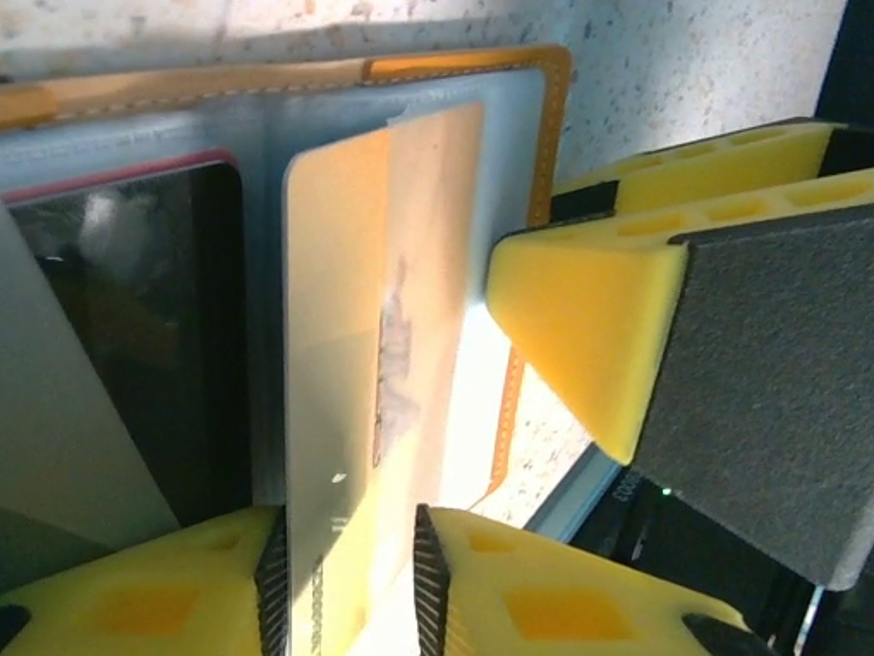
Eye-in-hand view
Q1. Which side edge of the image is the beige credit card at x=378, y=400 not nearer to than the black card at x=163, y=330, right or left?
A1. left

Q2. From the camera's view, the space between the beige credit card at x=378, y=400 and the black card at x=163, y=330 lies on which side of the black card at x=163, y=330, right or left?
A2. right

